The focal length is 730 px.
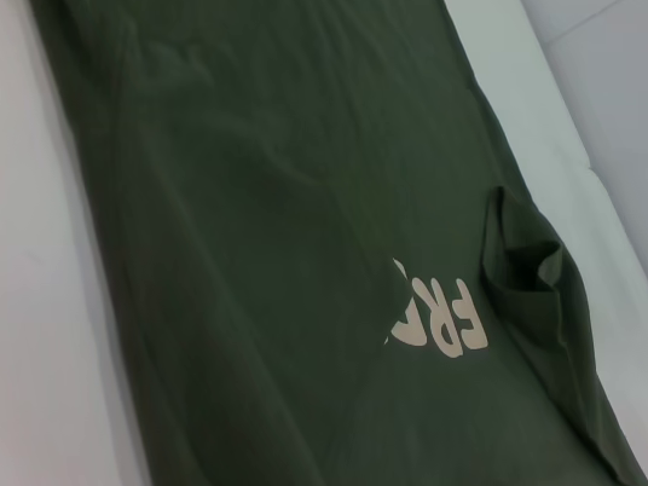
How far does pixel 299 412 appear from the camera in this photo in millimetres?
297

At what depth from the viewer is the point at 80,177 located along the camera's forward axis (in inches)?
10.41

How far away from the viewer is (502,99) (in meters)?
0.745

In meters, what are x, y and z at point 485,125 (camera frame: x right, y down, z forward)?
(0.141, -0.104, 0.649)

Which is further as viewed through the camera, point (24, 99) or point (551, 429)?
point (551, 429)

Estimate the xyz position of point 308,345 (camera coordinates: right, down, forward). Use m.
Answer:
(-0.007, 0.044, 0.321)

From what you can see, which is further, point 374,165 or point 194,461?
point 374,165

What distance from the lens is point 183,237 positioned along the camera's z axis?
27.9cm

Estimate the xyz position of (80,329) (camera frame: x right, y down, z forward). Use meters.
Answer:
(-0.078, 0.028, 0.236)

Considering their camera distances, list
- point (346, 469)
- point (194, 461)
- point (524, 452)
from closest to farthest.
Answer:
point (194, 461)
point (346, 469)
point (524, 452)

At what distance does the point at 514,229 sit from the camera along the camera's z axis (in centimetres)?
58.9

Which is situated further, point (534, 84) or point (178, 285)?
point (534, 84)

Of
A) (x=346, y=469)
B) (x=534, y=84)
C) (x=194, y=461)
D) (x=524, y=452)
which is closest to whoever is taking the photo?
(x=194, y=461)

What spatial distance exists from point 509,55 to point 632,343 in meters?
0.348

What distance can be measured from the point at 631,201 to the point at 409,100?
49.2cm

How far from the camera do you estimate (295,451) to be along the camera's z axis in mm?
246

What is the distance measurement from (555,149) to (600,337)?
0.255 metres

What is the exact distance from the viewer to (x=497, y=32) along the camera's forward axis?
0.851m

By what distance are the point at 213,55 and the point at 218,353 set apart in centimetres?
16.9

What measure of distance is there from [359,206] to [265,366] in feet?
0.478

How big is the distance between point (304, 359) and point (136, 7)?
0.173 metres

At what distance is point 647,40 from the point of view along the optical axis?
0.923m

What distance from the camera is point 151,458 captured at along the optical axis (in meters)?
0.235
